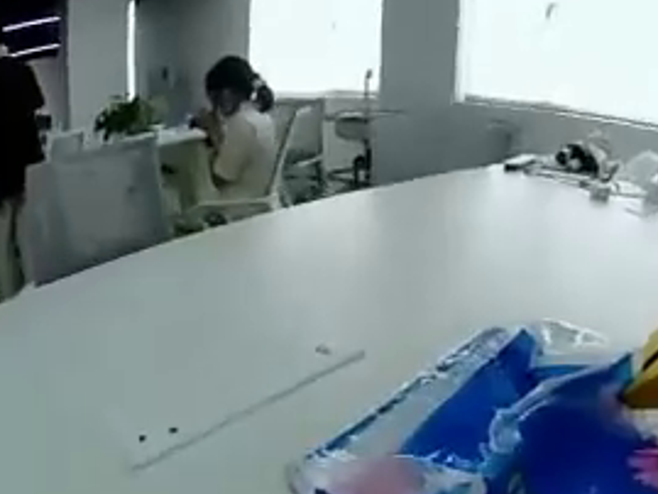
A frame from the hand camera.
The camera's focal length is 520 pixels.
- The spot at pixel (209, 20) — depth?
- 192.5 in
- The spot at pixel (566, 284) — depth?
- 27.9 in
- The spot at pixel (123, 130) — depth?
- 135.0 in
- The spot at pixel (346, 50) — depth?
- 139.9 in
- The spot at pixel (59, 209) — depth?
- 57.0 in
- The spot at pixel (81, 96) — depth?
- 196.6 in
